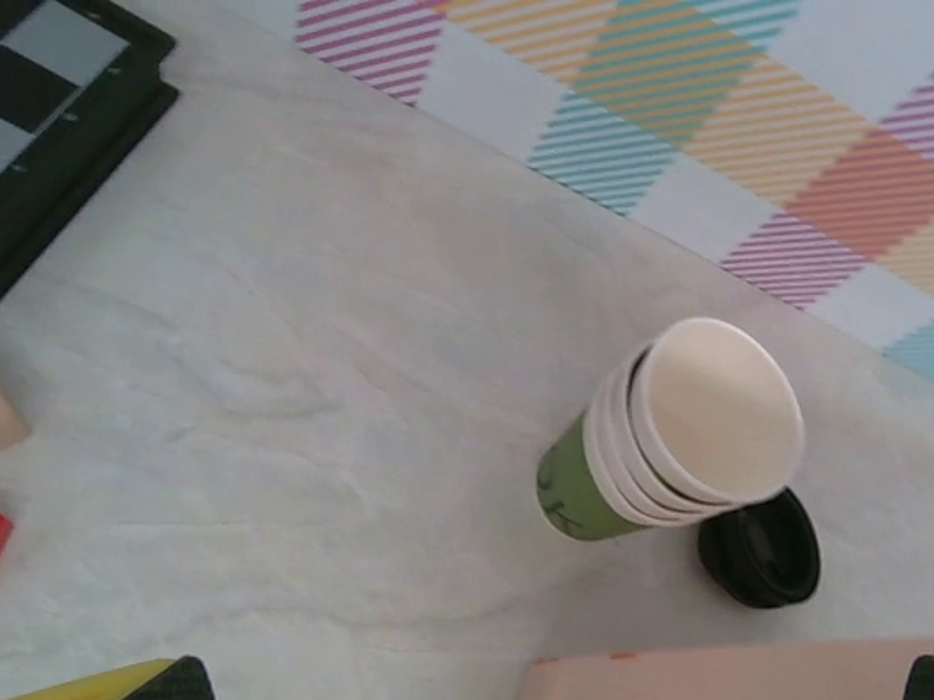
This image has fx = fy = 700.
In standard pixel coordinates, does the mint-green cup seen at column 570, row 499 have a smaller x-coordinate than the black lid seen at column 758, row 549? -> Yes
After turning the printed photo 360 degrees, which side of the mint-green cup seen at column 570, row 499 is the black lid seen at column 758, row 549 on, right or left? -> Right
